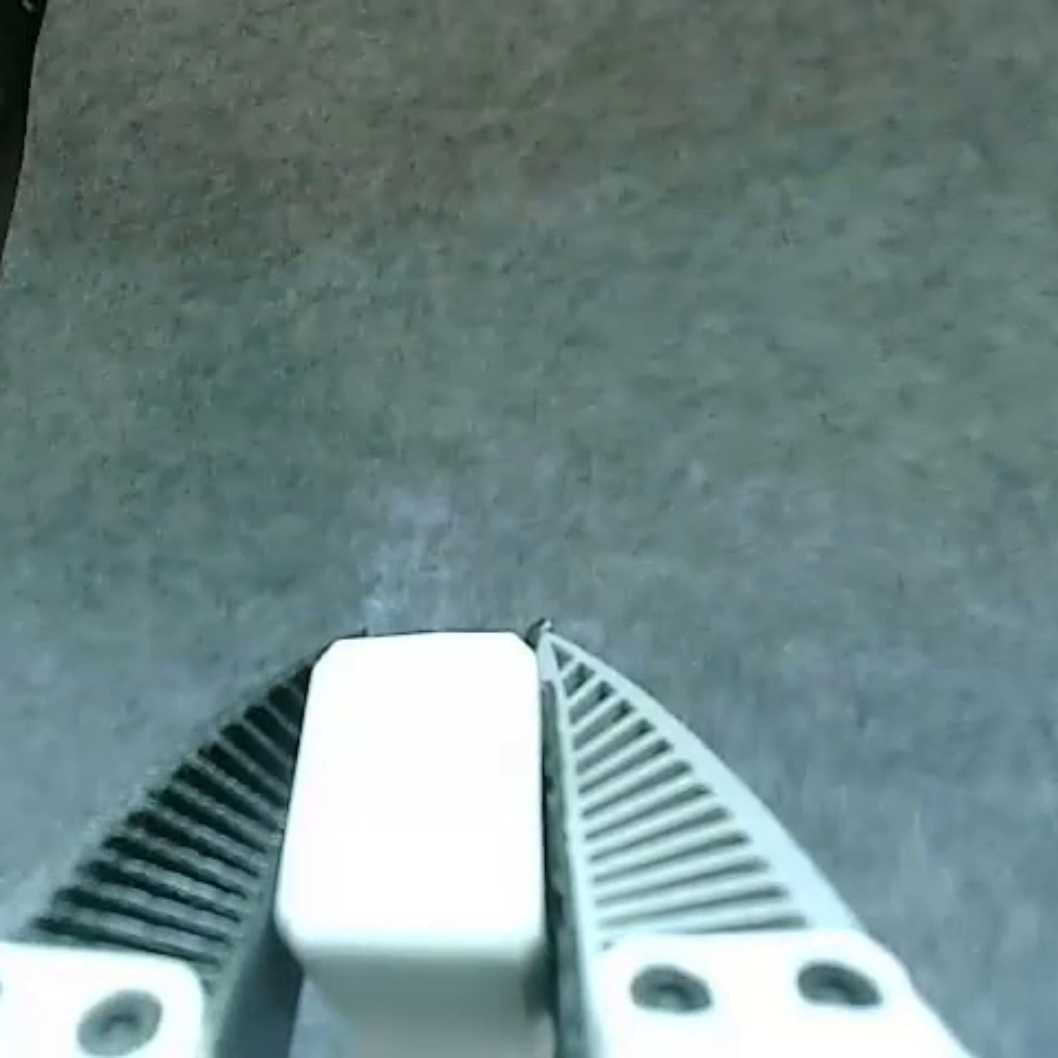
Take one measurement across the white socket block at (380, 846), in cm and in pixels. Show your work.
Actual span ≈ 2.5 cm
Edges: (283, 849), (541, 843)
Span in pixels = √((541 − 283)² + (849 − 843)²) = 258 px
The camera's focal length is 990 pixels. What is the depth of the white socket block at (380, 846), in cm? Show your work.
Depth = focal length × actual span ÷ span in pixels = 990 × 2.5 ÷ 258 = 9.6 cm
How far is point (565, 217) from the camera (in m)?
0.331
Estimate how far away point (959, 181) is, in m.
0.282
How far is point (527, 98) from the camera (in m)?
0.348
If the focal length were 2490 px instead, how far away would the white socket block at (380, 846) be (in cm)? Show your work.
Depth = focal length × actual span ÷ span in pixels = 2490 × 2.5 ÷ 258 = 24.1 cm
